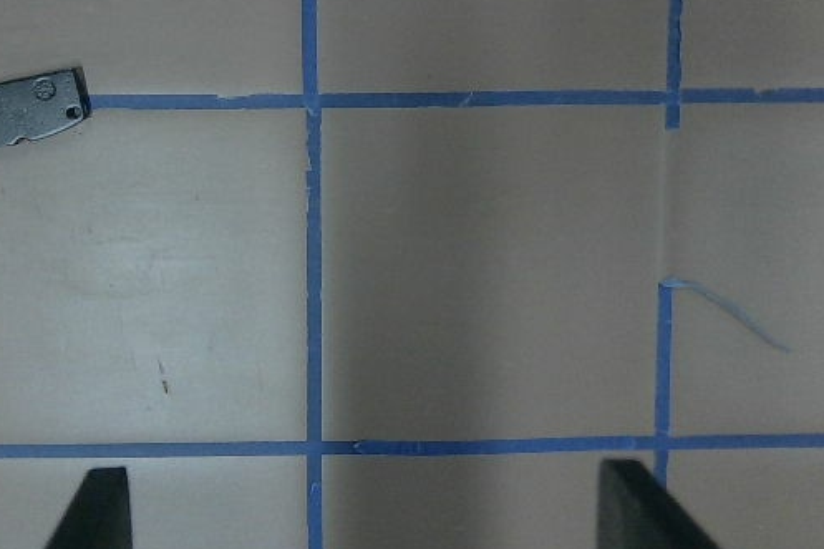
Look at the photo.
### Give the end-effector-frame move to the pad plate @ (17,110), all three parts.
7.9 inches left; 3.1 inches up; 13.9 inches forward

